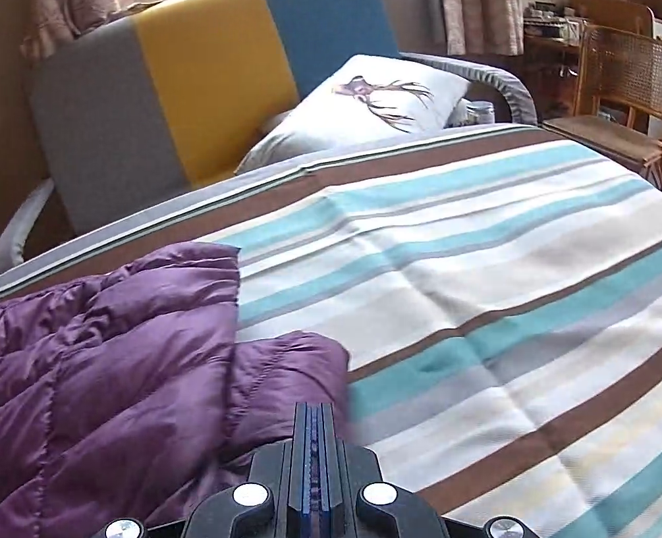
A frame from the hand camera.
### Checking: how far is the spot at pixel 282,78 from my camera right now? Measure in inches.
42.0in.

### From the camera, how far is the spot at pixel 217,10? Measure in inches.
37.3in.

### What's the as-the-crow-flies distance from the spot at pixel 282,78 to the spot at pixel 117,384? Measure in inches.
42.5in.

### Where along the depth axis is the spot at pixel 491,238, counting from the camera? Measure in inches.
12.3in.

